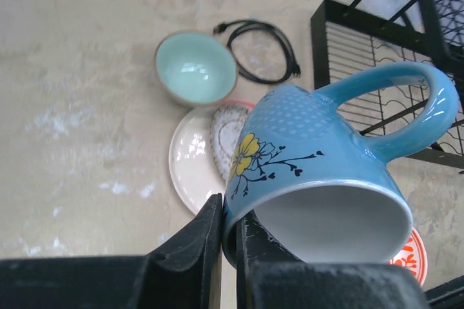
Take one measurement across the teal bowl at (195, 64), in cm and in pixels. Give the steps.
True size ≈ 11.6 cm
Edges: (162, 41), (226, 96)
Apparent size = √((226 - 162)² + (96 - 41)²) = 84 px
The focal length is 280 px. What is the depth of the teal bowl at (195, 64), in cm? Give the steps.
Distance = focal length · true size / apparent size = 280 · 11.6 / 84 = 38.7 cm
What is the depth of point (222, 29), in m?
0.496
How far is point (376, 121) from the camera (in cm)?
54.4
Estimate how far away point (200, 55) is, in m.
0.422
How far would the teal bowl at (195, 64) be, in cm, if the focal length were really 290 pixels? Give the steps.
Distance = focal length · true size / apparent size = 290 · 11.6 / 84 = 40.0 cm
